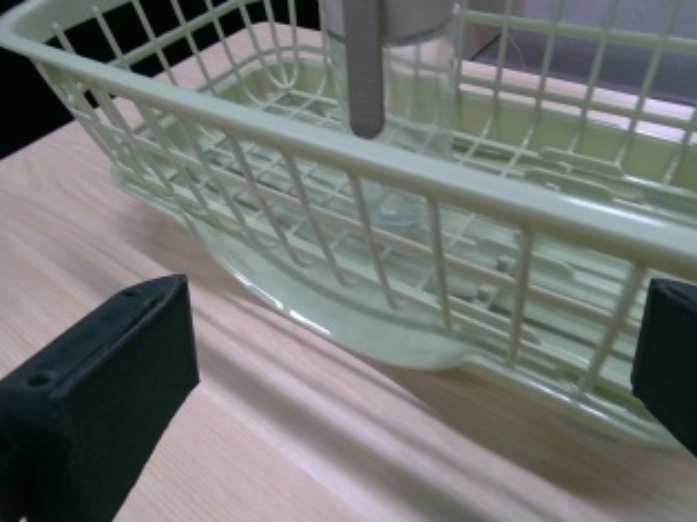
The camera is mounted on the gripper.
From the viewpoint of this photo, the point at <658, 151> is 0.286 m away.
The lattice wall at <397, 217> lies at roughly 0.276 m from the camera.
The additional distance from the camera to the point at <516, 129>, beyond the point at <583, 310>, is 0.184 m.
